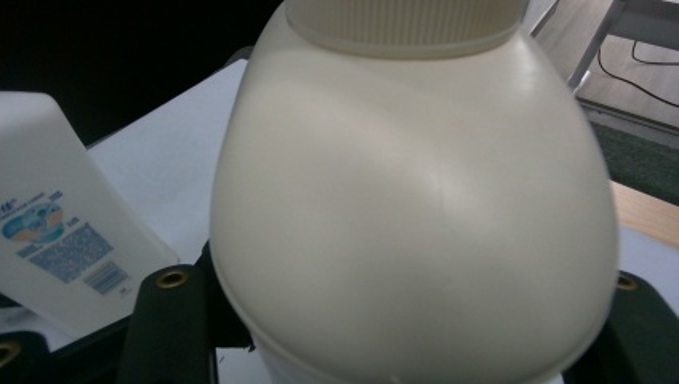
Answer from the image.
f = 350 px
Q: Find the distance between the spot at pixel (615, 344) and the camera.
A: 6.1 cm
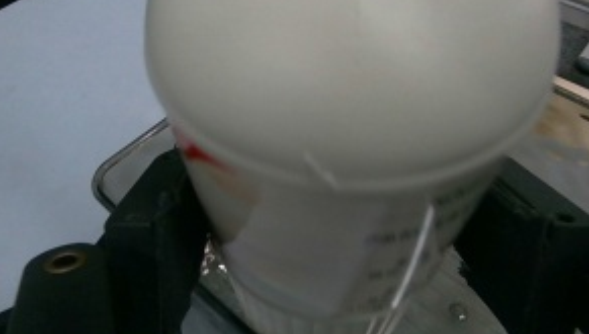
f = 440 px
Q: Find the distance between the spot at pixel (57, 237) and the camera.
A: 22.7 cm
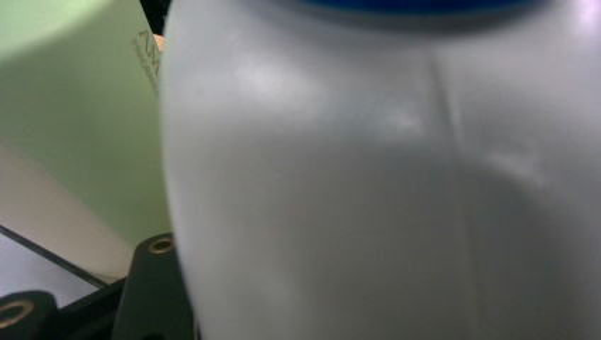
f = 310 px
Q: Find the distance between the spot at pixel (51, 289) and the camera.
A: 21.0 cm
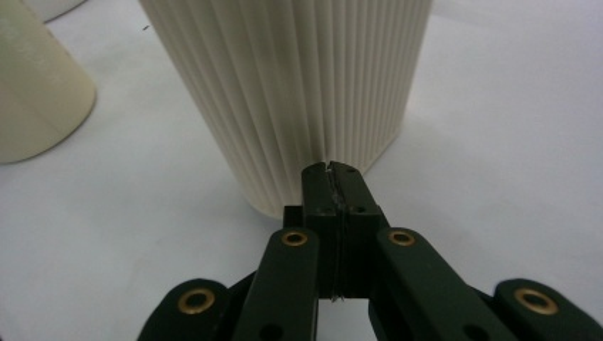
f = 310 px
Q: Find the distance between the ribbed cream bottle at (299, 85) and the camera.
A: 8.6 cm
